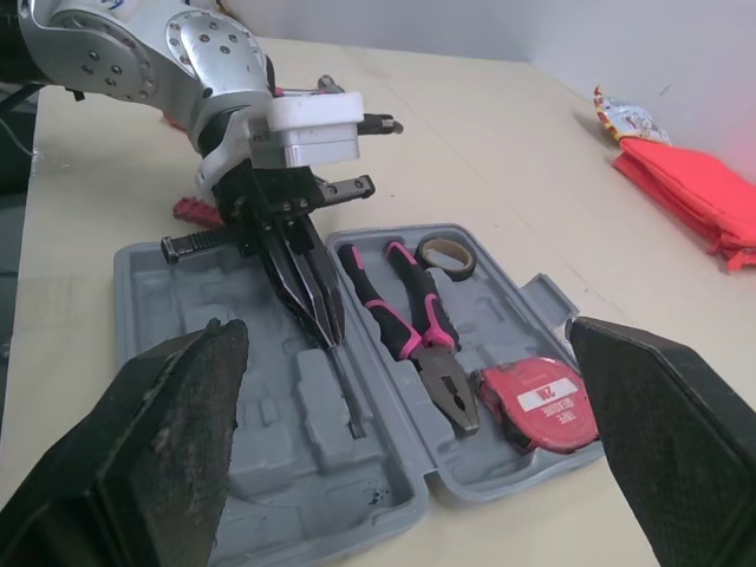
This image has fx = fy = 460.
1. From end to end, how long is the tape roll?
43 millimetres
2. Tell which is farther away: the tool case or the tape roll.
the tape roll
